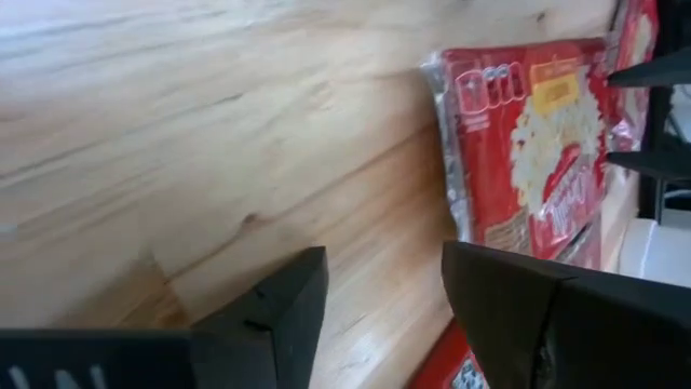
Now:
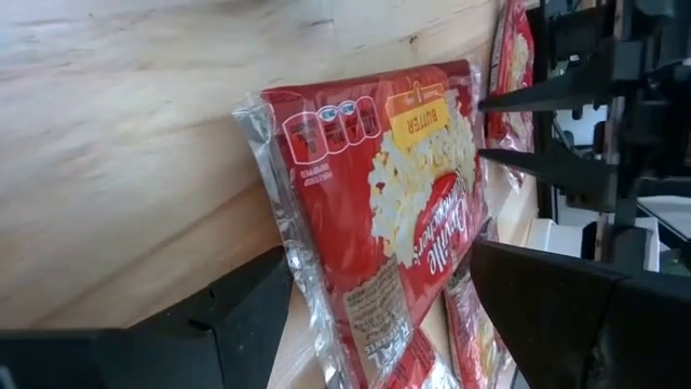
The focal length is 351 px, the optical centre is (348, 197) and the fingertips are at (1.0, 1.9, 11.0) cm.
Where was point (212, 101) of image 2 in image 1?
[399, 57]
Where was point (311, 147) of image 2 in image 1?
[476, 100]
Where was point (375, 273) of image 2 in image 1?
[511, 217]
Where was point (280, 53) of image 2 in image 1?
[443, 22]
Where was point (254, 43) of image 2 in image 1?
[427, 13]
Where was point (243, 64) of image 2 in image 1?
[419, 29]
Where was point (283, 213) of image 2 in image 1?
[450, 151]
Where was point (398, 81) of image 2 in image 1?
[541, 52]
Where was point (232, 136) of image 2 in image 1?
[411, 88]
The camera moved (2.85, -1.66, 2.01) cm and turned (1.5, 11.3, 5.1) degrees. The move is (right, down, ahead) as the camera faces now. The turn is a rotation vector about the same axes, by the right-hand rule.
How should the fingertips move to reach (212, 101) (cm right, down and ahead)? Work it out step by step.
Same point in image 1: (399, 57)
Lens distortion: small
Without the rotation = (399, 57) rotated by (-1.5, -11.3, -5.1) degrees = (317, 67)
Parallax in x = 317 − 212 = 105 px
Pixels from centre = 317 − 348 = -31 px
Depth = (focal length × move right − pixels from centre × move ahead) ÷ parallax = (351 × 2.85 − (-31) × 2.01) ÷ 105 = (1000.35 − (-62.31)) ÷ 105 = 1062.66 ÷ 105 = 10.1 cm
Right of the camera = (x − centre x) × depth ÷ focal length = (212 − 348) × 10.1 ÷ 351 = -3.9 cm
Down from the camera = (y − centre y) × depth ÷ focal length = (101 − 197) × 10.1 ÷ 351 = -2.8 cm
Offset = (right, down, depth) − fingertips = (-3.9, -2.8, 10.1) − (1.0, 1.9, 11.0) = (-4.9, -4.7, -0.9) cm
Between the fingers? no
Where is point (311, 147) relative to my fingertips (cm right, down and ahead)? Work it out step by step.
Same point in image 1: (476, 100)
Lens distortion: small
Without the rotation = (476, 100) rotated by (-1.5, -11.3, -5.1) degrees = (393, 107)
Parallax in x = 393 − 311 = 82 px
Pixels from centre = 393 − 348 = 45 px
Depth = (focal length × move right − pixels from centre × move ahead) ÷ parallax = (351 × 2.85 − 45 × 2.01) ÷ 82 = (1000.35 − 90.45) ÷ 82 = 909.9 ÷ 82 = 11.1 cm
Right of the camera = (x − centre x) × depth ÷ focal length = (311 − 348) × 11.1 ÷ 351 = -1.2 cm
Down from the camera = (y − centre y) × depth ÷ focal length = (147 − 197) × 11.1 ÷ 351 = -1.6 cm
Offset = (right, down, depth) − fingertips = (-1.2, -1.6, 11.1) − (1.0, 1.9, 11.0) = (-2.2, -3.5, 0.1) cm
Between the fingers? no
